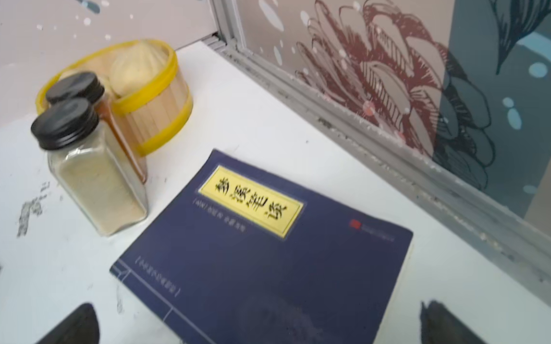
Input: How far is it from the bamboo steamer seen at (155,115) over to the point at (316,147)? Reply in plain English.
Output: Estimated: 173 mm.
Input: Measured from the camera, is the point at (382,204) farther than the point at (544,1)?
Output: yes
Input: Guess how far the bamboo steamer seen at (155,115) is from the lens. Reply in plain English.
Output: 337 mm or so.
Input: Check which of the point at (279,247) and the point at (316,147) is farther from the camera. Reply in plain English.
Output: The point at (316,147), I'd say.
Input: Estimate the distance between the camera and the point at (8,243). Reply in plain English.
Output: Roughly 296 mm from the viewpoint.
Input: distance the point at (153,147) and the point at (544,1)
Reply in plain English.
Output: Just about 341 mm.
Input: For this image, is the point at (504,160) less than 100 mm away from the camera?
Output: no
